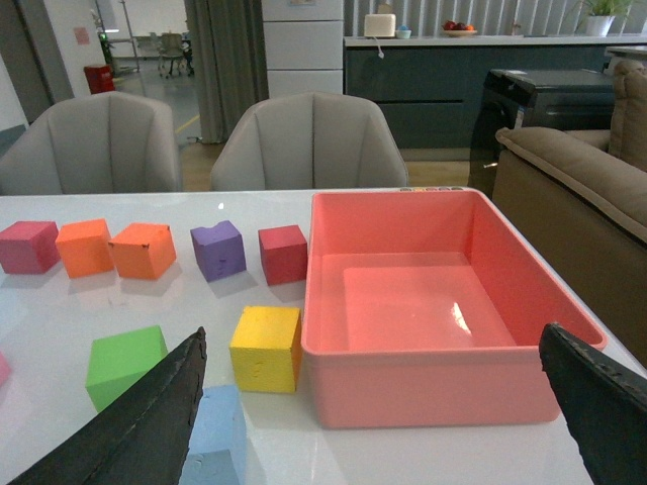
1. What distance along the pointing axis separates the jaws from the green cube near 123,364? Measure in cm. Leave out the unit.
18.2
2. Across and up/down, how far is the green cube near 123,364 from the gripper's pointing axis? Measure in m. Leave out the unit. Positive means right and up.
(-0.189, -0.202)
